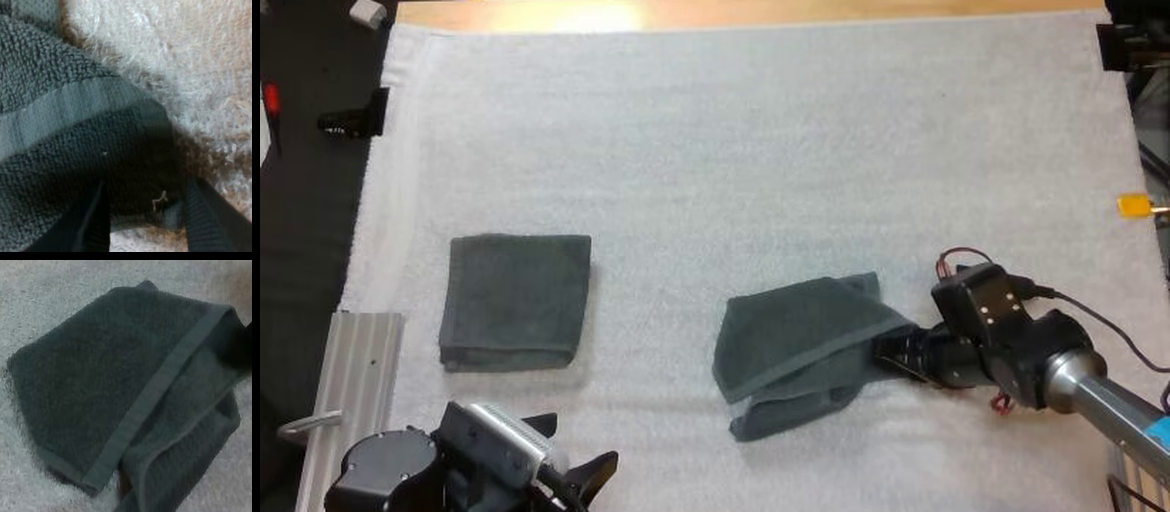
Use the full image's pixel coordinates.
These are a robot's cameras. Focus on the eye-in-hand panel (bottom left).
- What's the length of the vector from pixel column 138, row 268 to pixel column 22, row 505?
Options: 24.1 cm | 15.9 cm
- 24.1 cm
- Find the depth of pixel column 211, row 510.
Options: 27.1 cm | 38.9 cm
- 38.9 cm
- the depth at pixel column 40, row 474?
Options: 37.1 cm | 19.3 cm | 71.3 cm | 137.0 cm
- 37.1 cm
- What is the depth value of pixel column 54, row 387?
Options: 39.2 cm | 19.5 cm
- 39.2 cm
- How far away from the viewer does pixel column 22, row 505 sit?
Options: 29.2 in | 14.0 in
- 14.0 in
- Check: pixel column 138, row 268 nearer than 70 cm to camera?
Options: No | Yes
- Yes
